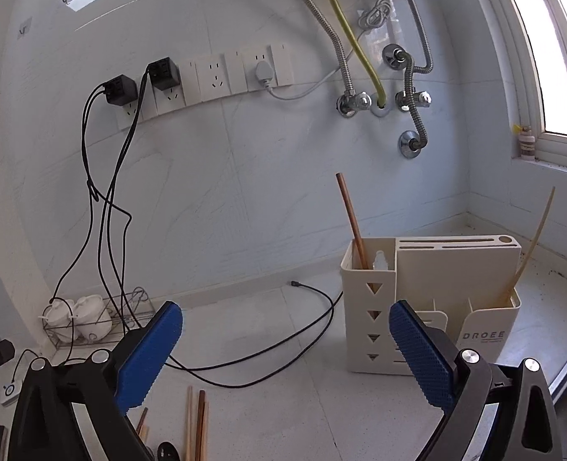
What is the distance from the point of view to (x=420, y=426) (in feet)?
0.645

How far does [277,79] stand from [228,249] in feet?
1.141

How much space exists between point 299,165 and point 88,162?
438 millimetres

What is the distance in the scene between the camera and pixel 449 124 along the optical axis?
50.8 centimetres

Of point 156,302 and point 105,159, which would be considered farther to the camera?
point 156,302

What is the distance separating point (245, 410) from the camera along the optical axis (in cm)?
27.6

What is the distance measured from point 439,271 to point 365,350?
128 mm

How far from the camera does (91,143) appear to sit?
1.287 ft

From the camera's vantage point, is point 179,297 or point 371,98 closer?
point 371,98

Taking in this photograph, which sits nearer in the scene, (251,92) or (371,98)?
(251,92)

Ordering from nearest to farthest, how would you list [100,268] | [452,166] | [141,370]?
[141,370], [100,268], [452,166]

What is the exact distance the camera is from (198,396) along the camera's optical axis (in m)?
0.304

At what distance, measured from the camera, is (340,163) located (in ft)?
1.637

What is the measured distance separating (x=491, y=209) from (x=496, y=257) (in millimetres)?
442

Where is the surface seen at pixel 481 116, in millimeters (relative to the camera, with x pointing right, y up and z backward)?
(493, 287, -455)

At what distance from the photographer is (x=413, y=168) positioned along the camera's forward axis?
531mm

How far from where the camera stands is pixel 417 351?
79 mm

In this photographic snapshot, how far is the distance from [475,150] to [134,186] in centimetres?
81.0

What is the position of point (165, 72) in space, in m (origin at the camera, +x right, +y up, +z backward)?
(-0.188, 0.252, -0.323)

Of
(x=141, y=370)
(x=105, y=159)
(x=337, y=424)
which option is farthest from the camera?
(x=105, y=159)

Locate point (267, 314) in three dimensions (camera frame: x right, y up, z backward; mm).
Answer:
(-31, -159, -470)

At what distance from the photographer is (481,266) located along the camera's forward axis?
8.71 inches

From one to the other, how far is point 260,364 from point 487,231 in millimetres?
640
